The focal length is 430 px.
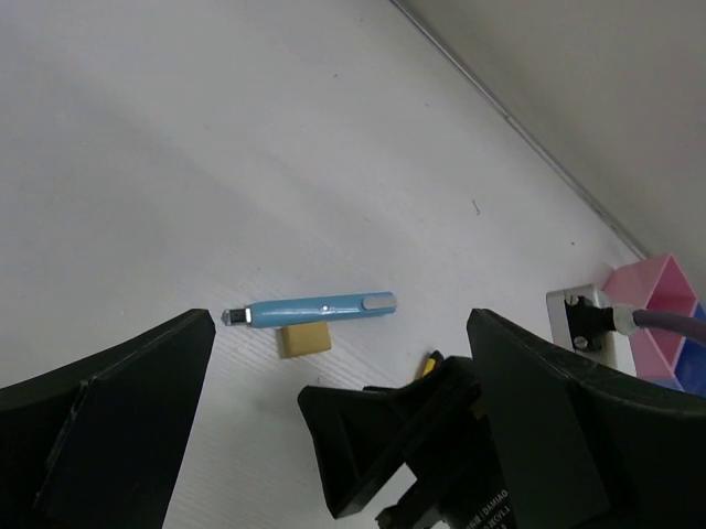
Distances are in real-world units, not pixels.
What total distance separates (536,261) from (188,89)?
0.410m

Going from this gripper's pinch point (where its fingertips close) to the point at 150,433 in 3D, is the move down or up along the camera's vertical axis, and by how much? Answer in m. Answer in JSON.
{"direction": "down", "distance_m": 0.024}

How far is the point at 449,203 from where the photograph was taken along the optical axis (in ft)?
1.489

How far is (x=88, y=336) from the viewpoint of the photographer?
0.812 feet

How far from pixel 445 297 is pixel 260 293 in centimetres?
18.3

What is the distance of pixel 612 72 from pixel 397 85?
272 mm

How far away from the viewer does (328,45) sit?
423mm

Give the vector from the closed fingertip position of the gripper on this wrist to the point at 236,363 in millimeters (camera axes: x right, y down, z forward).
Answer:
(-74, 46, 139)

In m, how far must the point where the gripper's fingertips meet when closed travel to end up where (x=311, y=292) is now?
0.188

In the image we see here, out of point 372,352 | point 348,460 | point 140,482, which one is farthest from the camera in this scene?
point 372,352

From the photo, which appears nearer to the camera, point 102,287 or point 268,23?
point 102,287

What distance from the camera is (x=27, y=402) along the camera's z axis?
71 mm

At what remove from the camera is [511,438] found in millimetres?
112

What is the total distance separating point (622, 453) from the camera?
6.5 cm

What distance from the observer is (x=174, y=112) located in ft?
1.031

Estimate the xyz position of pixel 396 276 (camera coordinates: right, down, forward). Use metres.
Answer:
(0.036, 0.005, 0.386)

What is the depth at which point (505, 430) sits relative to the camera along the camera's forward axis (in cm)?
11.5

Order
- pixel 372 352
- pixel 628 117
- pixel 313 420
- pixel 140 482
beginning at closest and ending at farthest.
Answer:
pixel 140 482 → pixel 313 420 → pixel 372 352 → pixel 628 117

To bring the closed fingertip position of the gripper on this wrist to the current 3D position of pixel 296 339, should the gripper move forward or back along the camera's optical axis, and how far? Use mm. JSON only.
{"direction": "forward", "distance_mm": 156}

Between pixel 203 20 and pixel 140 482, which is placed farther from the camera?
pixel 203 20

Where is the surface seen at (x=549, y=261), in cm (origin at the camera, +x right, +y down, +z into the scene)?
(23.8, -1.1, 52.7)

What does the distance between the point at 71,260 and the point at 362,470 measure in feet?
0.674

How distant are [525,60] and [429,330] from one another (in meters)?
0.386

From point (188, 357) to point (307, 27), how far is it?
15.29 inches

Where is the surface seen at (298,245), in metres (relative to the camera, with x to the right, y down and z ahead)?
(-0.045, -0.020, 0.340)

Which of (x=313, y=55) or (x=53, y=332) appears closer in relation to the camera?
(x=53, y=332)

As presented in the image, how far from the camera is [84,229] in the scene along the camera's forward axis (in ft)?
0.857
